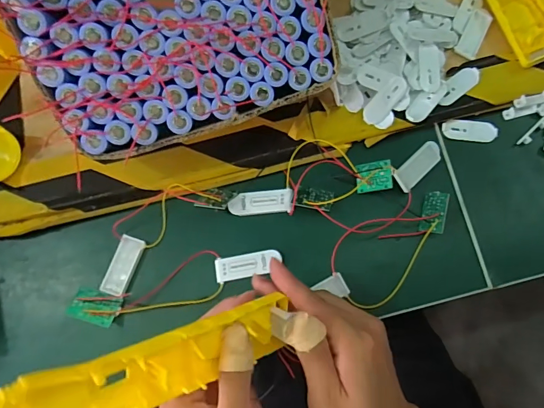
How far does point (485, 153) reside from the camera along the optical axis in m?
0.358

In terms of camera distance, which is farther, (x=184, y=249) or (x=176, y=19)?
(x=184, y=249)

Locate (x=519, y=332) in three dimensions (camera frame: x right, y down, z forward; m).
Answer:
(0.647, 0.337, 0.983)

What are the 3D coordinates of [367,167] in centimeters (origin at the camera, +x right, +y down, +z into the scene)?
(8.6, -3.3, 36.0)

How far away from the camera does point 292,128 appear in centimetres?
37.4

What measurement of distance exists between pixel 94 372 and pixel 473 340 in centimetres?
99.6

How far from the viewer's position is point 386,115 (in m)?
0.360

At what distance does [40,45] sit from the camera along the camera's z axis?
31.8 cm

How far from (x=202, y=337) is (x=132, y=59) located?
204mm

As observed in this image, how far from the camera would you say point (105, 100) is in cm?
32.5

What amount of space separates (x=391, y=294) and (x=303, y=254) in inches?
3.28

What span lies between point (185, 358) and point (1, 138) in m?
0.270

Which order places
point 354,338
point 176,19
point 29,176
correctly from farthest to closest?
point 29,176
point 176,19
point 354,338

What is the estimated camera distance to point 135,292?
0.386 m

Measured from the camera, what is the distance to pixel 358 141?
37.4cm

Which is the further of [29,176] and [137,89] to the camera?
[29,176]

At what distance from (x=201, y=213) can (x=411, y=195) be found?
19.1cm

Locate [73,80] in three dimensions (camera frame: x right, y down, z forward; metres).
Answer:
(-0.139, -0.088, 0.323)

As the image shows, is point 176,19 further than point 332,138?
No

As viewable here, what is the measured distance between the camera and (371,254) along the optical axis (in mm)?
357

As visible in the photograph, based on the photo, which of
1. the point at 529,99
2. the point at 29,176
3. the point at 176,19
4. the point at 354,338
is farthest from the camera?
the point at 29,176

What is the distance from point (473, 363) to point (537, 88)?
2.619 feet

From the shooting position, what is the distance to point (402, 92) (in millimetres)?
355
